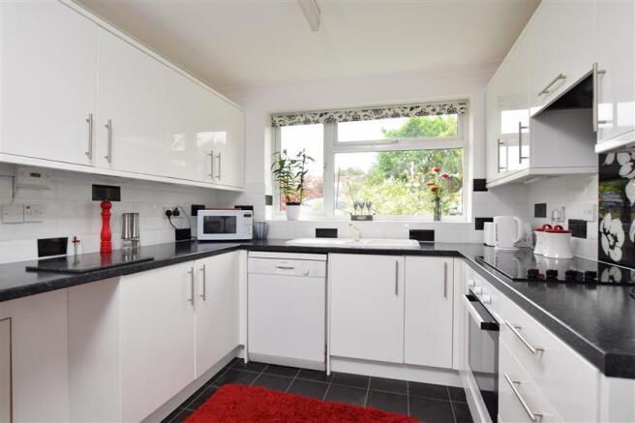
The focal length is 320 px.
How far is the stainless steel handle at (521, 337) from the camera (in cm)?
89.1
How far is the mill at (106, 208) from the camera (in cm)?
178.3
